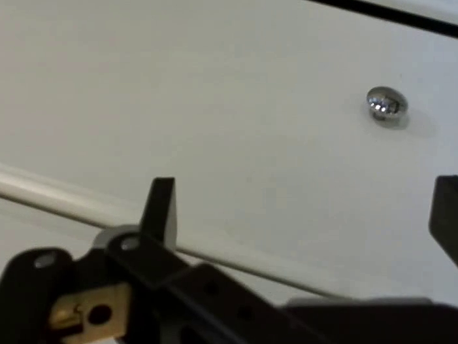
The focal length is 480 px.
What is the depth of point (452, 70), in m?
0.419
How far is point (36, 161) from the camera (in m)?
0.302
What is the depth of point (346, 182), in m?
0.323
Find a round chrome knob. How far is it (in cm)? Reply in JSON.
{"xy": [386, 99], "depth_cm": 35.9}
